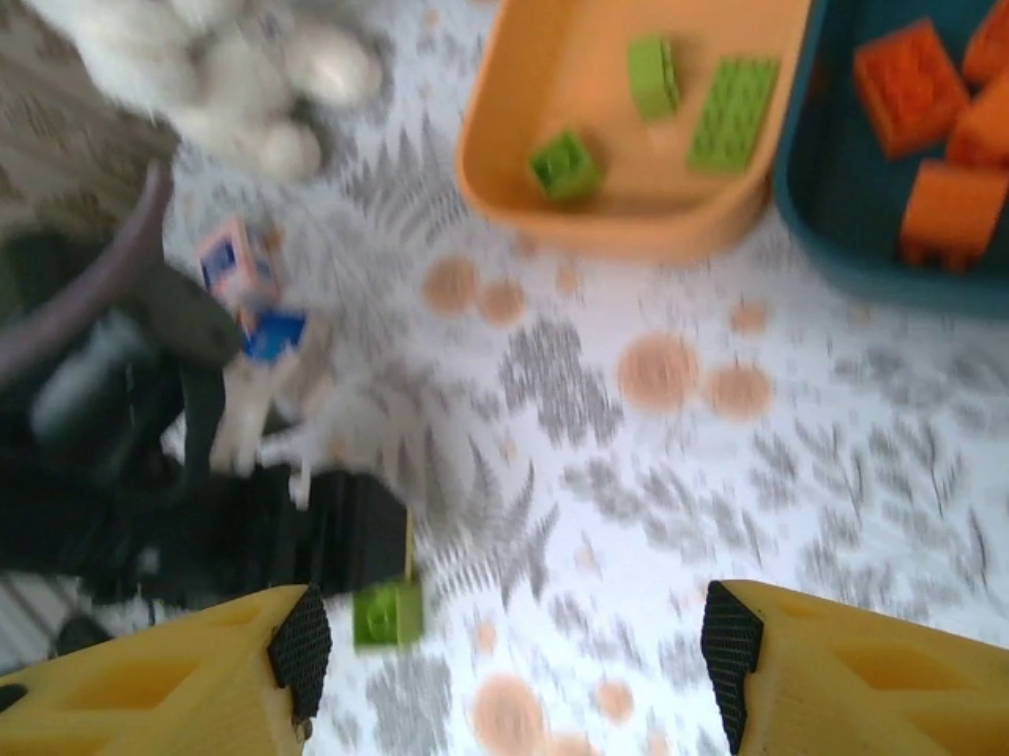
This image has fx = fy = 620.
In a left-right flipped copy of this picture, which side would the small red plastic brick seen at (912, 93) be on relative to the long green brick seen at (733, 114), left or right?
=> Left
Is a rightward sweep from the image centre the one that risks meeting the small red plastic brick seen at (912, 93)?
=> Yes
